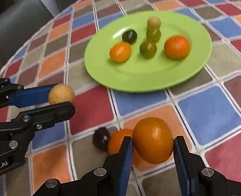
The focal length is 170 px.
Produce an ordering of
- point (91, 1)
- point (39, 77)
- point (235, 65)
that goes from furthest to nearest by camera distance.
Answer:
point (91, 1) → point (39, 77) → point (235, 65)

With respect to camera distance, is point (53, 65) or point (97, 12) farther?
point (97, 12)

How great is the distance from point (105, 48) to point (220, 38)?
0.716 ft

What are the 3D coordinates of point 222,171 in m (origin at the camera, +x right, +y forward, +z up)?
(0.106, 0.143, -0.082)

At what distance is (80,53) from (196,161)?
30.4 centimetres

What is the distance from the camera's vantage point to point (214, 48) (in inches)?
9.69

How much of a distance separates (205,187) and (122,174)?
0.044 m

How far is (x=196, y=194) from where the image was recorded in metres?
0.063

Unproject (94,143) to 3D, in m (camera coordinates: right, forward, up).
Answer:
(-0.031, 0.189, -0.052)

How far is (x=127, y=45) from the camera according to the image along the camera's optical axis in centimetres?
25.5

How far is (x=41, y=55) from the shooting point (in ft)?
1.243

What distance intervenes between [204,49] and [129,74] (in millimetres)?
124

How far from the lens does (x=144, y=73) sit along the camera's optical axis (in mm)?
242

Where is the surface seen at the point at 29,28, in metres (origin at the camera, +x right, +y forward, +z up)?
(-0.502, 0.737, 0.357)

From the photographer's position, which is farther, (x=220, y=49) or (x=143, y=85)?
(x=220, y=49)

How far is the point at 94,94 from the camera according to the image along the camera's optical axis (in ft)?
0.830

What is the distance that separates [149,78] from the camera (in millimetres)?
224

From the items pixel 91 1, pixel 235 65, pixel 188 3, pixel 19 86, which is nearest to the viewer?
pixel 19 86

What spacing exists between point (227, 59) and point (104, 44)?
0.221 meters

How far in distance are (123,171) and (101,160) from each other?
11.4 centimetres

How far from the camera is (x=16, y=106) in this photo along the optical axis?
0.483 ft

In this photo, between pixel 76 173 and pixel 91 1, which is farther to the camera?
pixel 91 1

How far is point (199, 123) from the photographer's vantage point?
0.182 metres
